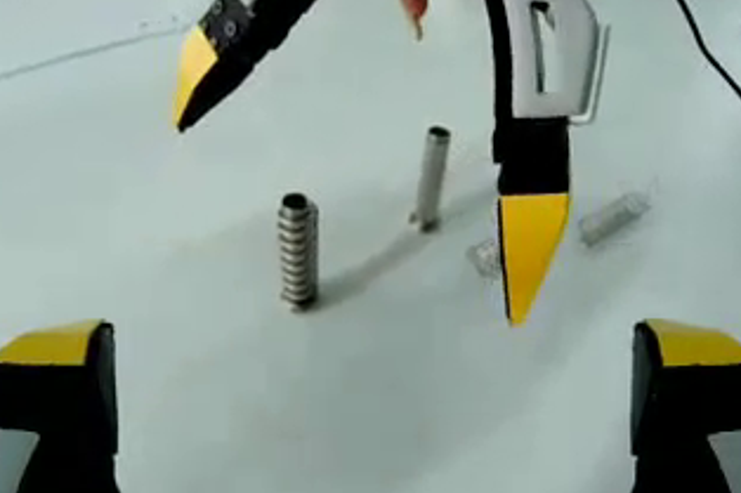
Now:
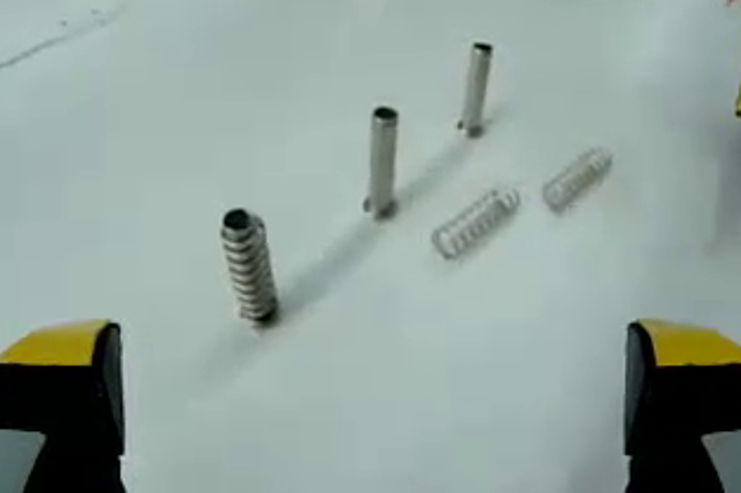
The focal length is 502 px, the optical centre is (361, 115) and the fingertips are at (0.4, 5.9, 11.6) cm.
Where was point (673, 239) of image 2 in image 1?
[699, 284]
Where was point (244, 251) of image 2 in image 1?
[297, 231]
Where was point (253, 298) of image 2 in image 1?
[299, 280]
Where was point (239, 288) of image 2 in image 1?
[287, 268]
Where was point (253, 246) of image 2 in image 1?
[307, 228]
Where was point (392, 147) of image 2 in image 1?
[442, 164]
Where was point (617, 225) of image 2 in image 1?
[647, 266]
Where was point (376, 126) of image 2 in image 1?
[430, 143]
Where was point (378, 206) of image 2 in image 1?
[423, 219]
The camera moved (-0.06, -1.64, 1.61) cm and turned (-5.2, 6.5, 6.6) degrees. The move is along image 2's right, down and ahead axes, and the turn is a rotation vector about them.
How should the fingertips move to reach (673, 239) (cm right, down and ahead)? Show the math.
Same point in image 1: (699, 284)
Lens distortion: too large to triangulate
Depth ≈ 22.5 cm
Right of the camera ≈ 16.7 cm
Down from the camera ≈ 6.7 cm
Offset = (right, down, depth) − fingertips = (16.7, 6.7, 22.5) − (0.4, 5.9, 11.6) = (16.3, 0.8, 10.9) cm
Would the fingertips close on that exact spot? no
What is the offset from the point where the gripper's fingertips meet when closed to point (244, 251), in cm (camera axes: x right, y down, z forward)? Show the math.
Same point in image 1: (297, 231)
Lens distortion: small
Without the rotation = (297, 231) rotated by (5.2, -6.5, -6.6) degrees = (251, 196)
Shift in y = 196 − 251 = -55 px
Pixels from centre = 196 − 115 = 81 px
Depth = (focal length × move down − pixels from centre × move ahead) / shift = (502 × (-1.64) − 81 × 1.61) / (-55) = (-823.28 − 130.41) / (-55) = -953.69 / (-55) = 17.3 cm
Right of the camera ≈ -4.3 cm
Down from the camera ≈ 4.9 cm
Offset = (right, down, depth) − fingertips = (-4.3, 4.9, 17.3) − (0.4, 5.9, 11.6) = (-4.7, -1.0, 5.7) cm
Would the fingertips close on that exact spot? no
